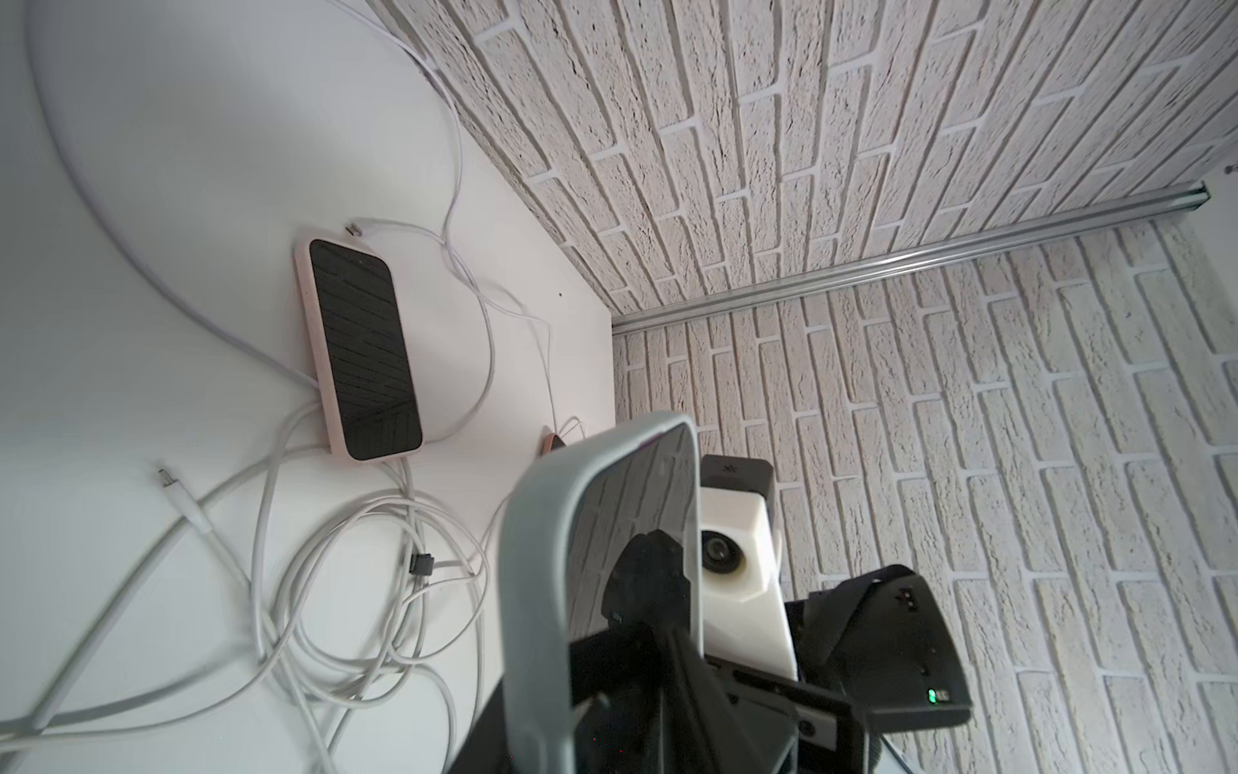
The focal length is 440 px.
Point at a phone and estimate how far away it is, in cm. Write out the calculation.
Location: (358, 345)
Endpoints: (312, 355), (403, 337)
Size in the image = √((403 - 312)² + (355 - 337)²) = 93 px
True size ≈ 6.6 cm
Depth = focal length × true size / size in the image = 440 × 6.6 / 93 = 31.2 cm
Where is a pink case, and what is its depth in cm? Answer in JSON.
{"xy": [350, 243], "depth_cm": 33.1}
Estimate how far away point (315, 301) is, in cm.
29.0
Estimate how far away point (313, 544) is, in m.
0.277
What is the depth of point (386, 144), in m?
0.382
